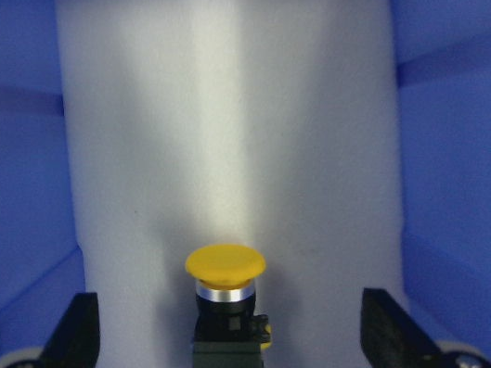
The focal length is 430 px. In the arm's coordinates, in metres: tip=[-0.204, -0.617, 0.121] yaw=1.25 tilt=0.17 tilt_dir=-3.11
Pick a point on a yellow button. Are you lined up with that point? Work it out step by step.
Yellow button: at (226, 266)
Spot straight below the gripper: (226, 258)
Gap right in the image ≈ -0.001 m
Gap up in the image ≈ -0.003 m
Image right, in the arm's axes = (cos(yaw), sin(yaw)) = (cos(1.25), sin(1.25)) = (0.315, 0.949)
Image up, in the arm's axes = (-sin(yaw), cos(yaw)) = (-0.949, 0.315)
Move = gap right × image right + gap up × image up = -0.001 × (0.315, 0.949) + (-0.003) × (-0.949, 0.315) = (0.003, -0.002) m
Target = tip + move = (-0.204, -0.617) + (0.003, -0.002) = (-0.201, -0.619) m
Distance to move = √(0.003² + (-0.002)²) = 0.004 m
Lined up (within 0.02 m)? 0.004 < 0.02, so yes
